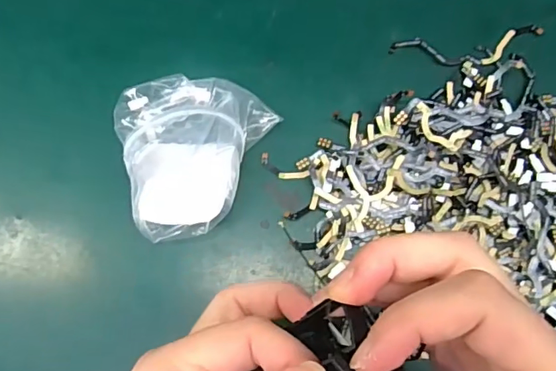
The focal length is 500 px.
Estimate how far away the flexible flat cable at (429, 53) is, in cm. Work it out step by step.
Endpoints: (393, 42), (466, 60)
Real size ≈ 4.5 cm
Size in pixels = √((466 - 393)² + (60 - 42)²) = 75 px
Depth = focal length · real size / size in pixels = 500 · 4.5 / 75 = 30.0 cm
